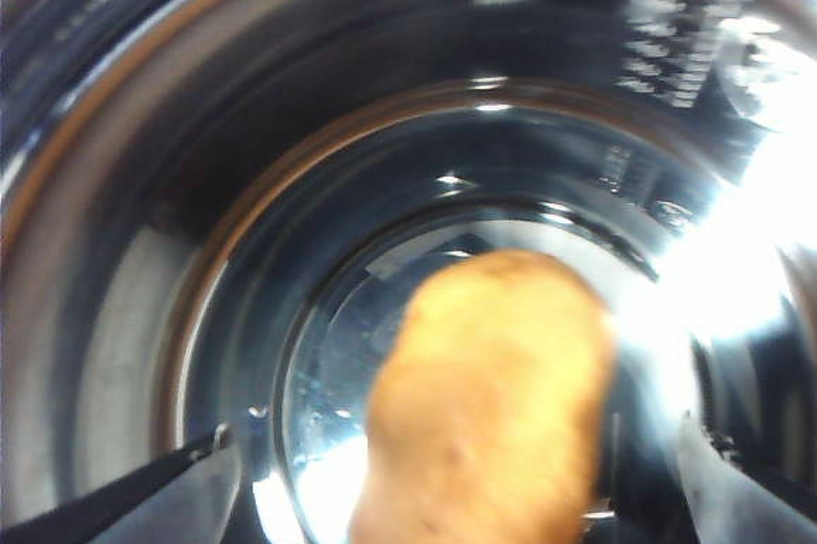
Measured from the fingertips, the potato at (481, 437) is 0.005 metres away.
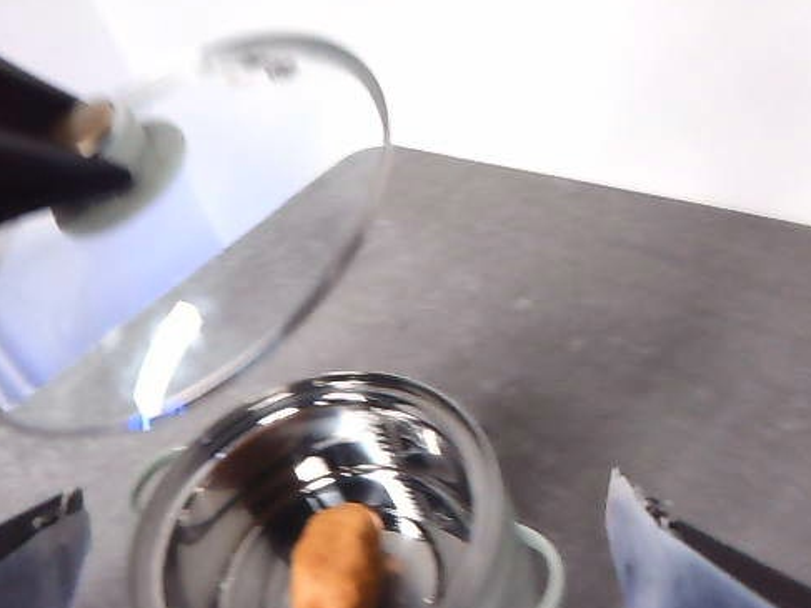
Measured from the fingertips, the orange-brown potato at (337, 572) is 0.340 metres away.
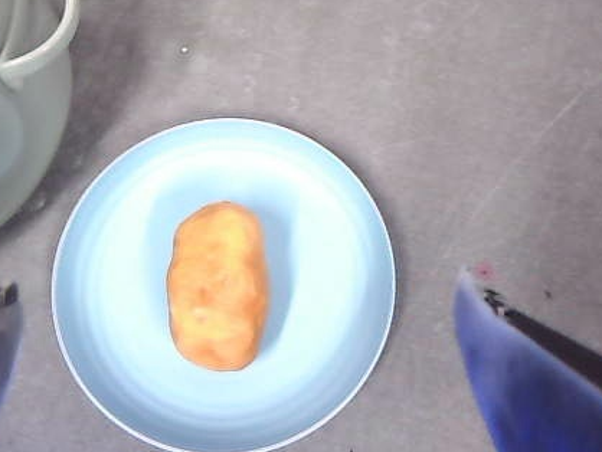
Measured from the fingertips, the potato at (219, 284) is 0.212 metres away.
